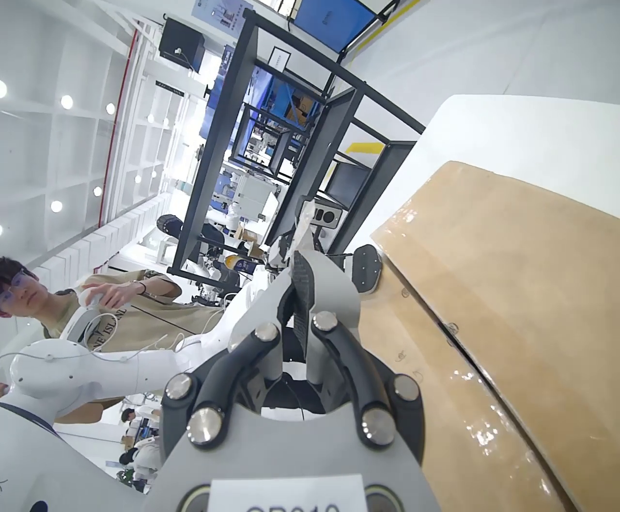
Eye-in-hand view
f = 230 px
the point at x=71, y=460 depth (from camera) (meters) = 0.311
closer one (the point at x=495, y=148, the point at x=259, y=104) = point at x=495, y=148
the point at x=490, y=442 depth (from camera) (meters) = 0.131
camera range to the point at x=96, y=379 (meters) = 0.425
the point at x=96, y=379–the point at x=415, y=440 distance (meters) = 0.582
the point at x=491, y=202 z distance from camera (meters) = 0.181
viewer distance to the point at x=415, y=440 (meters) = 0.058
